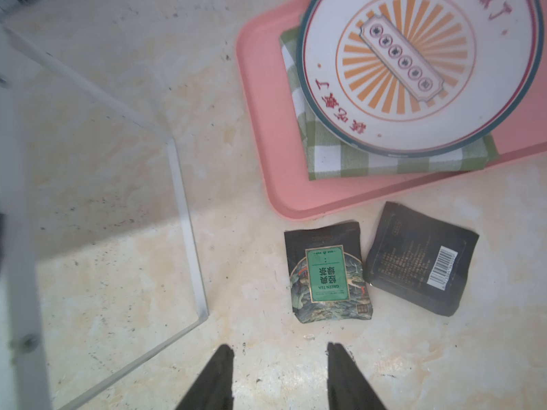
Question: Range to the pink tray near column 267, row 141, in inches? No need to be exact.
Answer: Somewhere near 10in.

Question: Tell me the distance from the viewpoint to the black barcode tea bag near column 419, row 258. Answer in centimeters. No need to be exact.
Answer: About 21cm from the camera.

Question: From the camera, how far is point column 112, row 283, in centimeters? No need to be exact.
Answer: Maybe 28cm.

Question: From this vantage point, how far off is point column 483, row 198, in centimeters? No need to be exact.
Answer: About 20cm from the camera.

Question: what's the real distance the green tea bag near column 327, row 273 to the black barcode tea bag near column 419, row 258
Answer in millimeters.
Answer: My estimate is 85mm.

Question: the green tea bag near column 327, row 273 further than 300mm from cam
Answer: Nope.

